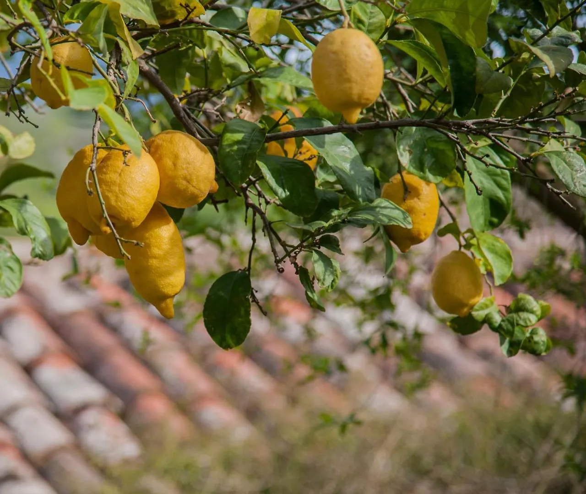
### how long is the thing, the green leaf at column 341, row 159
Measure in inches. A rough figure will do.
4

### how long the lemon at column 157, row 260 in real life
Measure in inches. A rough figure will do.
4

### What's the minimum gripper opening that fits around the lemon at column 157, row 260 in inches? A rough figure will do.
2

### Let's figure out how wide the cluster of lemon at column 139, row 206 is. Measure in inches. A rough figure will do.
6

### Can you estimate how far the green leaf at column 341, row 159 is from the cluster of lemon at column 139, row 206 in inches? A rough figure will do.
8

